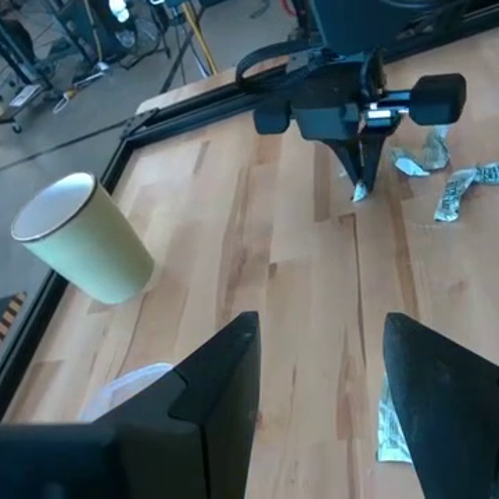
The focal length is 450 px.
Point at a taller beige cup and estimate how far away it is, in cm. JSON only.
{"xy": [71, 228], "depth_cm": 40.9}
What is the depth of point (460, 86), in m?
0.35
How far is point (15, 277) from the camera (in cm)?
233.9
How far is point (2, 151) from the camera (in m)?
3.76
